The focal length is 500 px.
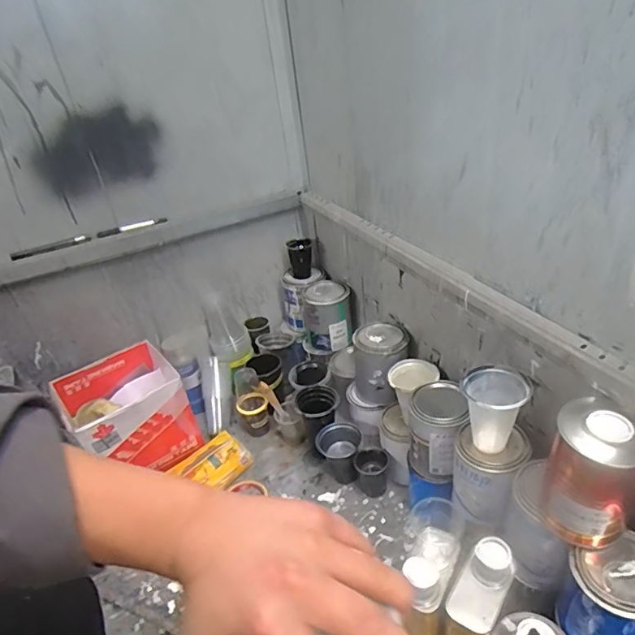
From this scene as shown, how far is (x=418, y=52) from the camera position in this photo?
71.7 cm

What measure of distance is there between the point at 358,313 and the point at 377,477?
1.198ft

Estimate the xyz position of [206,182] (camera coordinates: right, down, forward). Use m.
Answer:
(-0.258, -0.316, 1.217)

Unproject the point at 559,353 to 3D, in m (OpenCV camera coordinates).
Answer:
(0.289, 0.043, 0.575)

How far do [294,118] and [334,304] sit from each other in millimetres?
399

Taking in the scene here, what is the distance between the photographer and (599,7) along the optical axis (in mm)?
454

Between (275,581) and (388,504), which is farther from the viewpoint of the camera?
(388,504)

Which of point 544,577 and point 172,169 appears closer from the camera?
point 544,577

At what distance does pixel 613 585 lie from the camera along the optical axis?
20.07 inches

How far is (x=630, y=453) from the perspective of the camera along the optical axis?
0.485 metres

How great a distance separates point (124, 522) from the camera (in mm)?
293

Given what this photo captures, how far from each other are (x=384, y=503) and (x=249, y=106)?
92.0 centimetres

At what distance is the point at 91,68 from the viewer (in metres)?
0.885

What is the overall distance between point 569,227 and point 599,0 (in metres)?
0.214

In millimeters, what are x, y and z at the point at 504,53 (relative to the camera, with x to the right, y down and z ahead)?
(214, -299, 575)

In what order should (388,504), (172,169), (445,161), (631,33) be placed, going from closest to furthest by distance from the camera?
(631,33) → (445,161) → (388,504) → (172,169)

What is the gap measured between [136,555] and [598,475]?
0.486 metres

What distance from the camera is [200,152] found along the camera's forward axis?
115.7 centimetres

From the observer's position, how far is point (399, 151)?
84.2 centimetres

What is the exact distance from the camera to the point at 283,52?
1027mm

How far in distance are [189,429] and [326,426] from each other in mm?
308

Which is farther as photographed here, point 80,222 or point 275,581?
point 80,222

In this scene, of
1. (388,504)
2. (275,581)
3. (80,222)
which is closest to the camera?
(275,581)
